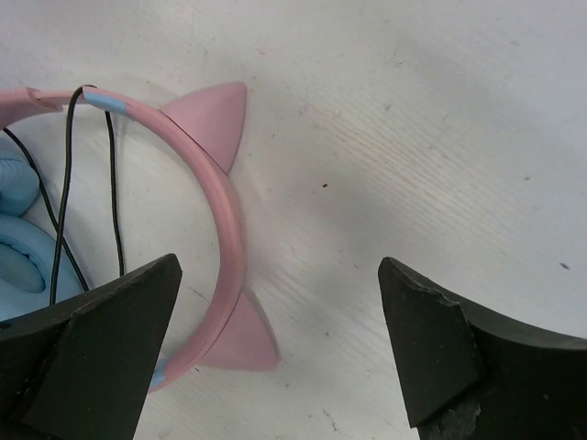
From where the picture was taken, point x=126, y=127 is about 217 mm away.
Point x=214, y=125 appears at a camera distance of 208 mm.
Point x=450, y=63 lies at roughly 184 mm from the camera.
